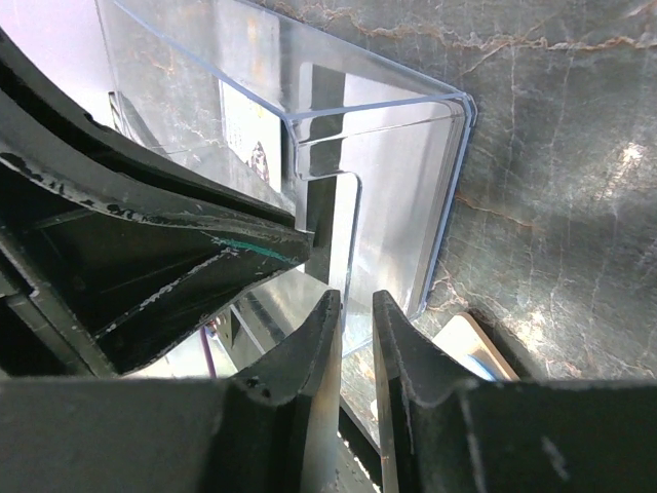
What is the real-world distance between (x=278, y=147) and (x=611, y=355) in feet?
0.583

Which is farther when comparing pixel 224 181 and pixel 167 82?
pixel 167 82

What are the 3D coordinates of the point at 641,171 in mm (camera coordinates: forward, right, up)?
(95, 71, 17)

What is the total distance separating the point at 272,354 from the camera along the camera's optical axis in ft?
0.304

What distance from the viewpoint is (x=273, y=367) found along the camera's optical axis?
3.32 inches

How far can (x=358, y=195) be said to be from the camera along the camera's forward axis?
6.62 inches

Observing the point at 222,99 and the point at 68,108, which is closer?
the point at 68,108

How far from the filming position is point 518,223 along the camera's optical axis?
12.8 cm

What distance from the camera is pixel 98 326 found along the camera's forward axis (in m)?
0.137

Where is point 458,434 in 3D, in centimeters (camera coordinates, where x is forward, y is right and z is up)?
(3.5, 1.1, -1.5)

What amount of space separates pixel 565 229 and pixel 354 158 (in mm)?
77

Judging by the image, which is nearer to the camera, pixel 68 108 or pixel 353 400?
pixel 68 108

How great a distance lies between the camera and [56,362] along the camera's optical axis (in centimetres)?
13.1

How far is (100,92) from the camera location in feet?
1.996

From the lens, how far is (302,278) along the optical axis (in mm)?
269

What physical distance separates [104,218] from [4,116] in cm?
3.5

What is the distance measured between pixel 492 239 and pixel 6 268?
129 mm

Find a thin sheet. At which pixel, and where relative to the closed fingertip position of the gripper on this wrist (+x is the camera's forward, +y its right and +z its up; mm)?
(342, 241), offset (24, -5, 20)
